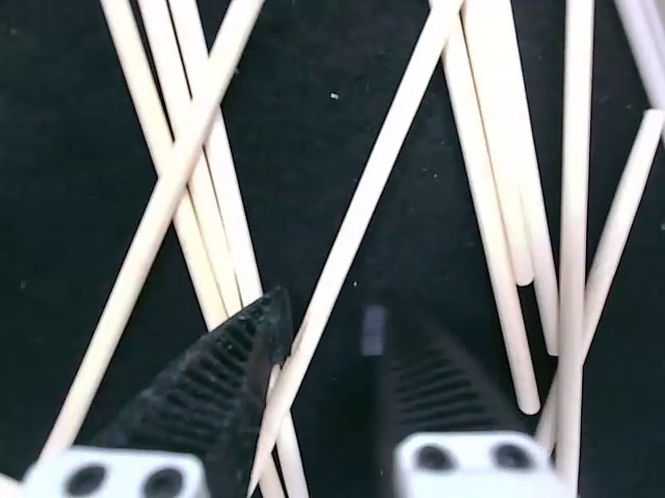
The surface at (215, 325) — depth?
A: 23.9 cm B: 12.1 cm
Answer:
B
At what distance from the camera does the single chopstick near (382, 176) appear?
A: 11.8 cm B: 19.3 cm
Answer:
A
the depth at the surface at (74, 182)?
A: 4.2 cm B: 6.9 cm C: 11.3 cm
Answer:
C
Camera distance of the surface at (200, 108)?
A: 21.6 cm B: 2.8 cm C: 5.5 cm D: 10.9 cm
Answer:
D
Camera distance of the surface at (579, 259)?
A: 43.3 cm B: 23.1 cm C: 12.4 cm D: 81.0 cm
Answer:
C
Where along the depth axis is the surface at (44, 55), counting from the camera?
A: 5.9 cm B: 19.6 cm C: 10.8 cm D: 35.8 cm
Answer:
C
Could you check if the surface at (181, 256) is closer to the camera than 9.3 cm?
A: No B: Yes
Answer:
A
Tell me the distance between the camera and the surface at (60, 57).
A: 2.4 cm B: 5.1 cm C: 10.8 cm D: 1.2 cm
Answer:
C
